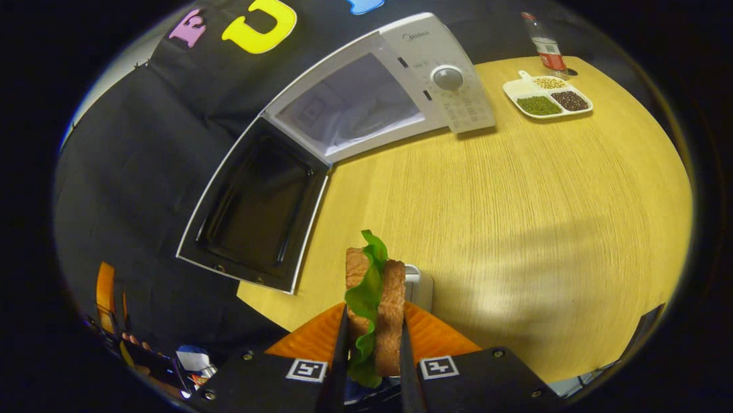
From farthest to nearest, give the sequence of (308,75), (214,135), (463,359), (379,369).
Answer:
1. (214,135)
2. (308,75)
3. (379,369)
4. (463,359)

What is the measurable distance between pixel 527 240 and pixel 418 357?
0.207 metres

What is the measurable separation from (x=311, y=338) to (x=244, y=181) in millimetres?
361

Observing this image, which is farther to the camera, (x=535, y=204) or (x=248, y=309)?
(x=248, y=309)

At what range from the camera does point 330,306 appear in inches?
12.41

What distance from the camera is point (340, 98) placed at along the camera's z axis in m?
0.386

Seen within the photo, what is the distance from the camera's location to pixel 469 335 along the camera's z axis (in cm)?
17.6

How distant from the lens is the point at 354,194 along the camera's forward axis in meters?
0.430

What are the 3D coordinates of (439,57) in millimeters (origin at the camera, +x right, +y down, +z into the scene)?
(90, -217, 199)

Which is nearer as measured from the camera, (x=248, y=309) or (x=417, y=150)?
(x=417, y=150)

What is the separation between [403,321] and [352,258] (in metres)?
0.056

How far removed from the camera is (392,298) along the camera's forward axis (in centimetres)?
11.4

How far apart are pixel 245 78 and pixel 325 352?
3.326ft

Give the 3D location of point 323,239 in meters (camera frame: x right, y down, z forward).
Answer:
(-0.085, 0.073, 0.416)

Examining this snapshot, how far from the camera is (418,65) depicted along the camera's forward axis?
22.0 cm

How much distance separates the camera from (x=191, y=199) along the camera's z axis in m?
0.924

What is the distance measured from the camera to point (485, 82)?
1.220ft

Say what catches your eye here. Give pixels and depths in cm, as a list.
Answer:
- white boxy microwave oven [408, 82]: 27.9 cm
- light wooden desk [542, 190]: 20.6 cm
- lettuce-and-bread sandwich [374, 298]: 11.2 cm
